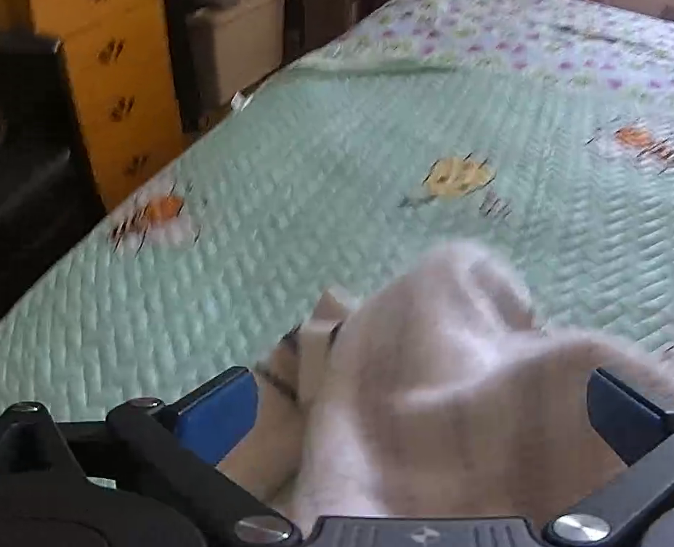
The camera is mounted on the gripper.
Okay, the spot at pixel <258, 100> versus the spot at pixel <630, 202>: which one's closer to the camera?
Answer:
The spot at pixel <630, 202>
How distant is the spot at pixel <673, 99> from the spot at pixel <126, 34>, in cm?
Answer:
119.8cm
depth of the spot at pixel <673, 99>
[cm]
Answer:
79.1cm
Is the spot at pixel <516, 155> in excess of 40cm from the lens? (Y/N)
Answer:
Y
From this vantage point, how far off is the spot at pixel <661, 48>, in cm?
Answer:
99.8cm
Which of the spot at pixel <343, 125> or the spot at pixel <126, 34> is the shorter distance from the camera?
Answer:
The spot at pixel <343, 125>
